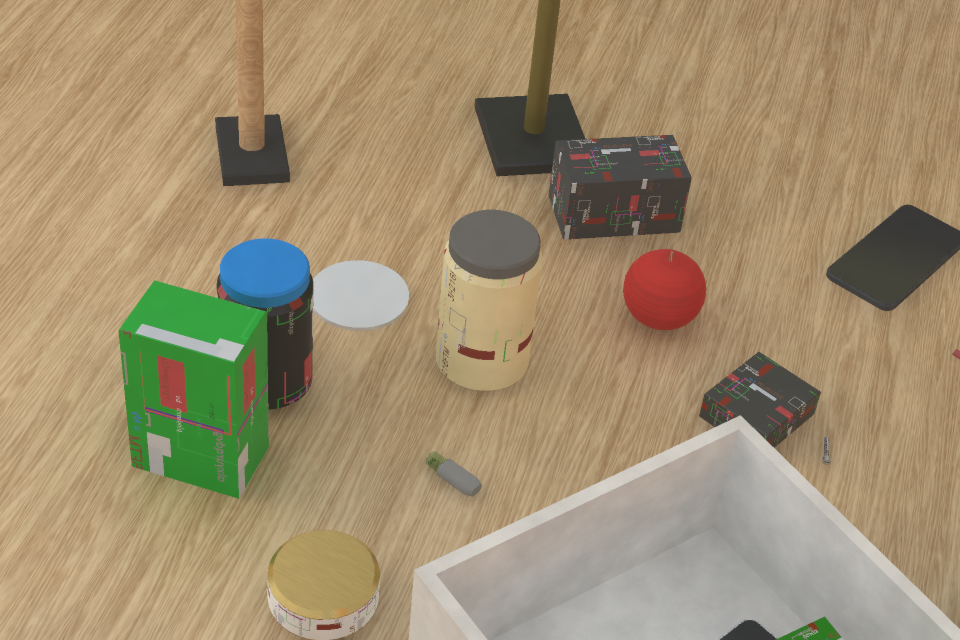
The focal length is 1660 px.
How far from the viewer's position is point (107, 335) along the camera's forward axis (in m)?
1.468

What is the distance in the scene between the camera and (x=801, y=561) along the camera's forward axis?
4.151 feet

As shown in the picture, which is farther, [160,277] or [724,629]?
[160,277]

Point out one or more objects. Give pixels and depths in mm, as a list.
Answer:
- box (618, 186): 1579 mm
- coaster (359, 295): 1526 mm

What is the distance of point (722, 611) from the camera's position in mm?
1293

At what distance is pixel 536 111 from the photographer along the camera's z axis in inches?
66.61

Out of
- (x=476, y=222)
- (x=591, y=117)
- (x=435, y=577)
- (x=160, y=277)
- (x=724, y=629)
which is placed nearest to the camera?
(x=435, y=577)

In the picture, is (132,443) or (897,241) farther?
(897,241)

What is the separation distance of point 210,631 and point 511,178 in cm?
62.1

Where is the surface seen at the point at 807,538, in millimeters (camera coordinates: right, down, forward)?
(247, 165, 1248)

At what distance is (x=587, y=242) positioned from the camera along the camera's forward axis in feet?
5.295

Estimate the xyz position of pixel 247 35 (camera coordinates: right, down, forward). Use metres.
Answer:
(-0.219, -0.268, 1.561)

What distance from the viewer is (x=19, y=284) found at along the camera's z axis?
59.37 inches

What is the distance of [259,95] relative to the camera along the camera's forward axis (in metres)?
1.613

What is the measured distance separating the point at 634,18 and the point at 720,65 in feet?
0.410

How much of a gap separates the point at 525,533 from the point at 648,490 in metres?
0.118

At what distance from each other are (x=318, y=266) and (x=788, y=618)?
552mm

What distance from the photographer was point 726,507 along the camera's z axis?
132.8cm
